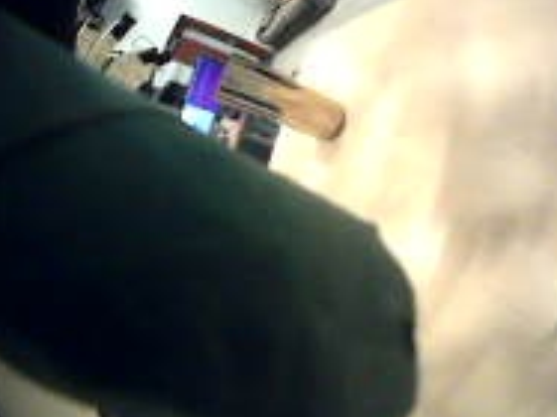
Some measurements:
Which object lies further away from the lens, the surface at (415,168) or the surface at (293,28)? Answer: The surface at (293,28).
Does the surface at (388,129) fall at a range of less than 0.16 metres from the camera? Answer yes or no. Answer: No.
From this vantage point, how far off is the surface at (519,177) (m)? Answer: 0.156 metres.
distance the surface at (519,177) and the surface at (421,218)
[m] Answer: 0.142 metres.
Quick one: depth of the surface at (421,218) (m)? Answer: 0.275 metres.
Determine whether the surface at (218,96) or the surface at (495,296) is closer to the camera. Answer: The surface at (495,296).
